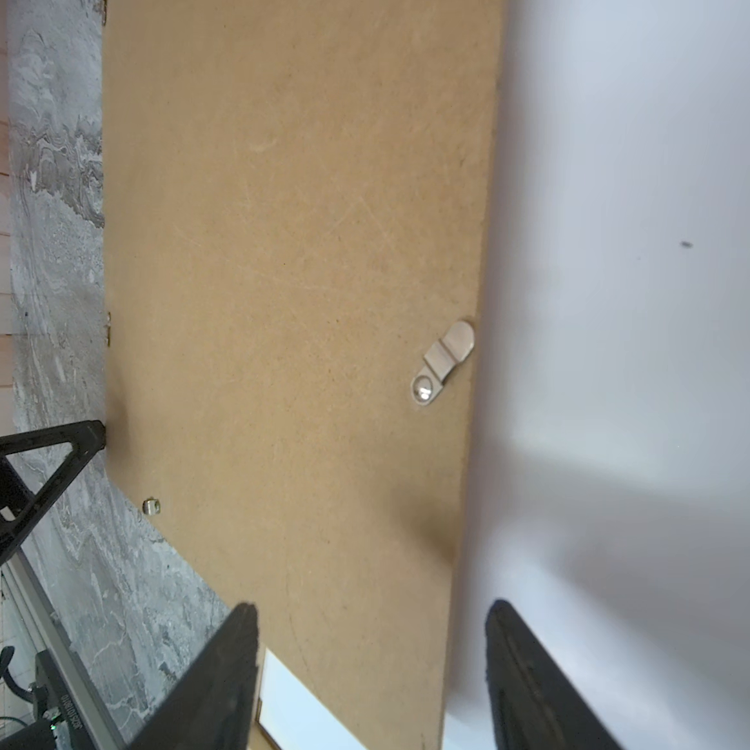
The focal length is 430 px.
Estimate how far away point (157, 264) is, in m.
0.217
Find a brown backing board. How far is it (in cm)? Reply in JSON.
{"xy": [298, 124], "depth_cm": 13.9}
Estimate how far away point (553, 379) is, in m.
0.110
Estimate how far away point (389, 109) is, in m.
0.113
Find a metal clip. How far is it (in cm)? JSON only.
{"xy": [449, 350], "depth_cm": 11.0}
